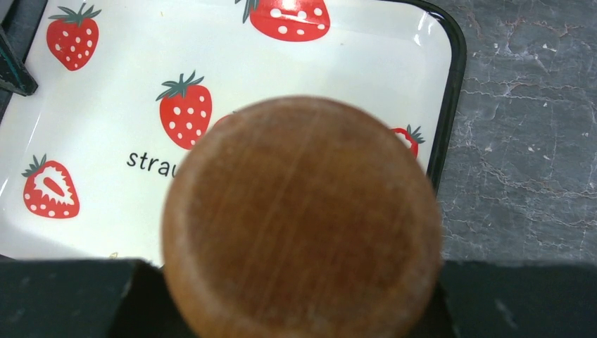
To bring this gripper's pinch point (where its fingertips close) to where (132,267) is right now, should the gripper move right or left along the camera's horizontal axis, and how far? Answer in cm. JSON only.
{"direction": "left", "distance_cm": 1.7}

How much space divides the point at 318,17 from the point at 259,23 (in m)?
0.048

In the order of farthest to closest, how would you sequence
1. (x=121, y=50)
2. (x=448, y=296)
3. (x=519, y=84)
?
(x=121, y=50), (x=519, y=84), (x=448, y=296)

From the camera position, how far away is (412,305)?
1.22 inches

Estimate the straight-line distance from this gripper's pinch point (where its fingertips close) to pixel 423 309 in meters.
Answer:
0.119

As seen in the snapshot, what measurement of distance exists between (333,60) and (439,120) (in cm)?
8.9

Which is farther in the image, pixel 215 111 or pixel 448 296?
pixel 215 111

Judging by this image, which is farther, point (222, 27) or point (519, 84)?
point (222, 27)

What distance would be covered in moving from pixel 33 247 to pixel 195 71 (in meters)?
0.197

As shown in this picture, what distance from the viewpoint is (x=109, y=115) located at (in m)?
0.256

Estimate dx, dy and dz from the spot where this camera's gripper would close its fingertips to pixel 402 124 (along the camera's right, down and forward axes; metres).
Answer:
(0.076, -0.049, 0.065)

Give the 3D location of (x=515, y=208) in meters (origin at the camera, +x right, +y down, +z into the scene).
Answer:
(0.144, 0.025, 0.198)

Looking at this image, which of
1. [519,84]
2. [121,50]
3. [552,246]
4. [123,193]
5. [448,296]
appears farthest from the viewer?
[121,50]

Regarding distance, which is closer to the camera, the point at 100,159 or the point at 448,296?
the point at 448,296

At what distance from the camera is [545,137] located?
0.666 feet

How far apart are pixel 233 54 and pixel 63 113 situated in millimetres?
162

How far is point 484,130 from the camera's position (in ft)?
0.691

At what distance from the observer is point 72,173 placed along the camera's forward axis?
0.830ft

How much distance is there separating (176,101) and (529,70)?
265 millimetres

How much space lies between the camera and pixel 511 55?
0.215 meters

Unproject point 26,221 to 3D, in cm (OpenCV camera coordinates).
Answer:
(-22.8, 4.3, 25.4)

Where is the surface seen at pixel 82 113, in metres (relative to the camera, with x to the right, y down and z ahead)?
(-0.187, -0.049, 0.262)

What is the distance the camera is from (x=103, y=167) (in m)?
0.248

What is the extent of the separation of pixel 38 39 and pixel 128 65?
0.103 metres

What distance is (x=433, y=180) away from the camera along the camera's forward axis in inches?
8.13

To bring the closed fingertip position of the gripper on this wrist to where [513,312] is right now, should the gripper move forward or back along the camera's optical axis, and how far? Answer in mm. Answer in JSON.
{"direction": "back", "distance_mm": 117}

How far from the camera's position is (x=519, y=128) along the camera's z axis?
20.7cm
